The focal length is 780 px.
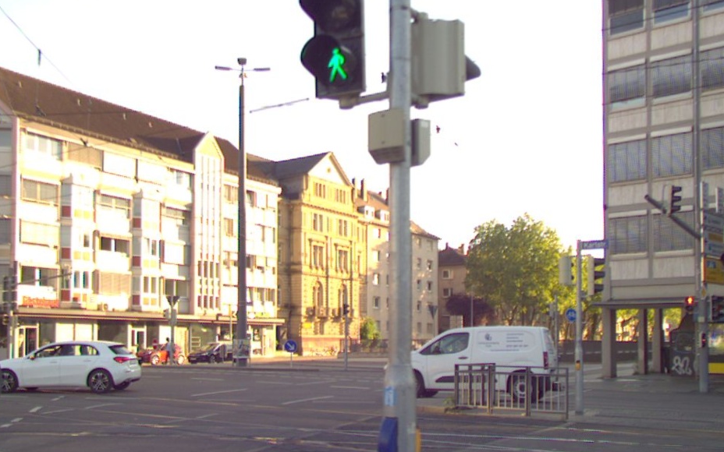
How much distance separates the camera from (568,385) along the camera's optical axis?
18258 millimetres

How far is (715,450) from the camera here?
1135cm

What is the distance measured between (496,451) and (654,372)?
97.3 feet

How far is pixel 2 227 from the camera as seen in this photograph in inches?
2024

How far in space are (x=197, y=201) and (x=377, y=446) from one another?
2277 inches

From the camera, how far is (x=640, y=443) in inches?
468

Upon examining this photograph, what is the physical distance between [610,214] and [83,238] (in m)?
38.3

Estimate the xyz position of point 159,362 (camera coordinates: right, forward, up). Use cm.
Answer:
(-585, 2180, -382)

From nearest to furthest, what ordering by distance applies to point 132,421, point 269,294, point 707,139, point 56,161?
point 132,421
point 707,139
point 56,161
point 269,294

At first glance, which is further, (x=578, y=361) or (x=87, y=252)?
(x=87, y=252)

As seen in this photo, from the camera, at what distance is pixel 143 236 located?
2416 inches

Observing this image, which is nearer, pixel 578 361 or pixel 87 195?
pixel 578 361

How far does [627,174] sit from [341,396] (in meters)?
18.0

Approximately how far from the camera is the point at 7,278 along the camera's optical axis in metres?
48.4

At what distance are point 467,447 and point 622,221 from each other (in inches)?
968

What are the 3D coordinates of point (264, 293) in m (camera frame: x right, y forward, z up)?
(-9.46, 74.48, -6.38)

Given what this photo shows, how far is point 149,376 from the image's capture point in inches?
816

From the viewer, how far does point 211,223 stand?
6836 centimetres

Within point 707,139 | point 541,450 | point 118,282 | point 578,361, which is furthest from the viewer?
point 118,282

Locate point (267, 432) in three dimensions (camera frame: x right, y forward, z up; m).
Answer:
(-1.59, 12.67, -3.35)

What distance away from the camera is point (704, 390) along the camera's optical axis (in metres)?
28.1

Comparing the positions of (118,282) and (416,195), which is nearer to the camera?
(416,195)

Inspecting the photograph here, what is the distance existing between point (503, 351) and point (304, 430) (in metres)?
7.39
